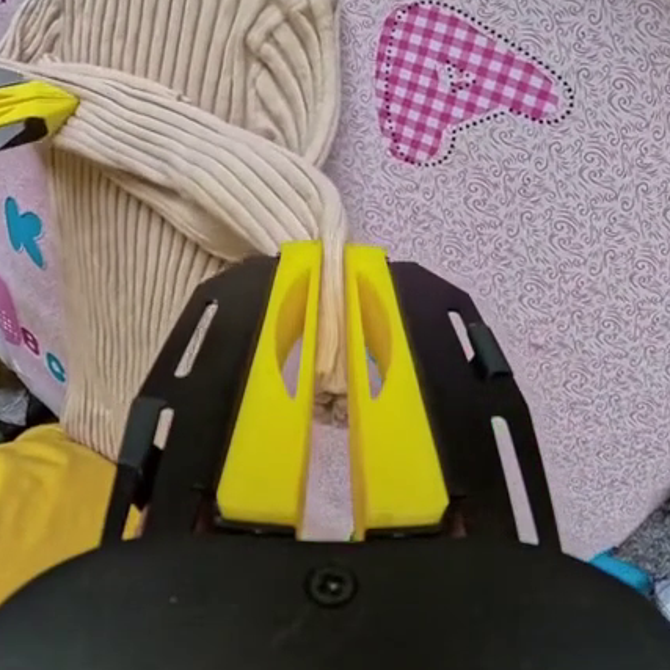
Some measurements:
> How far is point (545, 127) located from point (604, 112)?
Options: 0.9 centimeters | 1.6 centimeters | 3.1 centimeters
3.1 centimeters
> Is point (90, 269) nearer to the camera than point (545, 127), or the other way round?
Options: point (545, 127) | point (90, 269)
point (545, 127)
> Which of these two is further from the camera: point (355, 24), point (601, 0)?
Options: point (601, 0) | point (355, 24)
point (355, 24)
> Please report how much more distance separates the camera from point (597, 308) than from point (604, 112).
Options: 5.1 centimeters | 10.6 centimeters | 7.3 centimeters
5.1 centimeters
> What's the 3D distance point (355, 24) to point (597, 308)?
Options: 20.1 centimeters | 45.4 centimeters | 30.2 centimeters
20.1 centimeters
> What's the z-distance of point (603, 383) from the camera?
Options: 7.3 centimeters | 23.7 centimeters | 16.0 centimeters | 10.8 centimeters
23.7 centimeters
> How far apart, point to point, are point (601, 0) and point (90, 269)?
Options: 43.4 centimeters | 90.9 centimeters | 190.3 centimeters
43.4 centimeters
